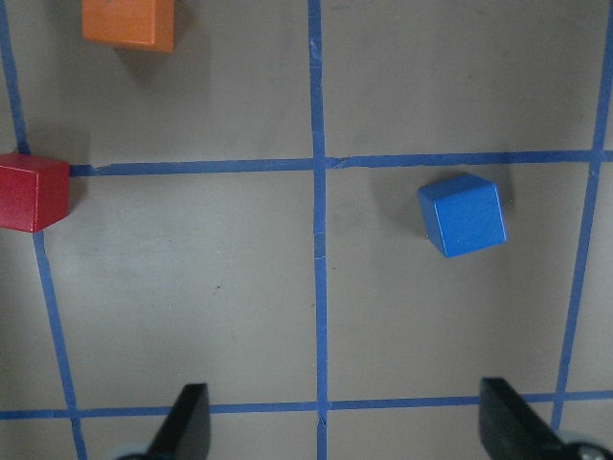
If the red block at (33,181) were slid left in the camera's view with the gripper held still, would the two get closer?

no

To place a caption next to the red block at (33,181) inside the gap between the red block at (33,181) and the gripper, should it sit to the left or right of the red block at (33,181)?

right

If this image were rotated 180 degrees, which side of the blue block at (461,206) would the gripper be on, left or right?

right

